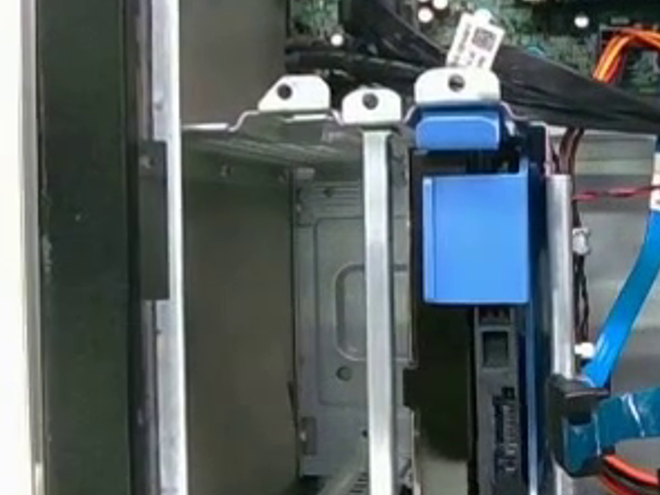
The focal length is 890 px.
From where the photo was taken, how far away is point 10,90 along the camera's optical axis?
38.4 centimetres

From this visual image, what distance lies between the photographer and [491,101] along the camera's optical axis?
0.177 m

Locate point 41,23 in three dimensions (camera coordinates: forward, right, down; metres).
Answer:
(0.182, -0.056, -0.044)

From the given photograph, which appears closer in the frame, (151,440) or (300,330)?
(151,440)

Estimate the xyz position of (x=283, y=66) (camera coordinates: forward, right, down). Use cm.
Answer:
(31.5, -1.6, -6.4)

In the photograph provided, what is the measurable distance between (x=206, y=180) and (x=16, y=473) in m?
0.196

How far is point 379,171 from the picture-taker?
0.187 metres

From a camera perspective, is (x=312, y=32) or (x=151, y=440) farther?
(x=312, y=32)

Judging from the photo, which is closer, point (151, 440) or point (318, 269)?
point (151, 440)

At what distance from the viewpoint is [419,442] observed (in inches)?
7.44

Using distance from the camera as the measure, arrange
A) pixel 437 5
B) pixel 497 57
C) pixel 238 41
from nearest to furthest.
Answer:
pixel 497 57, pixel 238 41, pixel 437 5

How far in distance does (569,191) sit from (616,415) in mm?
48

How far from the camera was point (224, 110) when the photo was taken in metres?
0.254

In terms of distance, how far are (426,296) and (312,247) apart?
0.169m

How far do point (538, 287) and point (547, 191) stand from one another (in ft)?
0.068

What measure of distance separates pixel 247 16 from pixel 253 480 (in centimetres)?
14.4

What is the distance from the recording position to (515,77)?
0.248m

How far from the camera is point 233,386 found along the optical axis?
0.898 feet

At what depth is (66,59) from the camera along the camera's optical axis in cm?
18.1

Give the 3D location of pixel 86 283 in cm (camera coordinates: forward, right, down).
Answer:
(18.2, -4.7, 0.7)

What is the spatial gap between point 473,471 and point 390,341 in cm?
3.2

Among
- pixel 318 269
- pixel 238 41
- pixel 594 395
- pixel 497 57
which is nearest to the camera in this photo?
pixel 594 395

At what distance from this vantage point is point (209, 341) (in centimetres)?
25.4
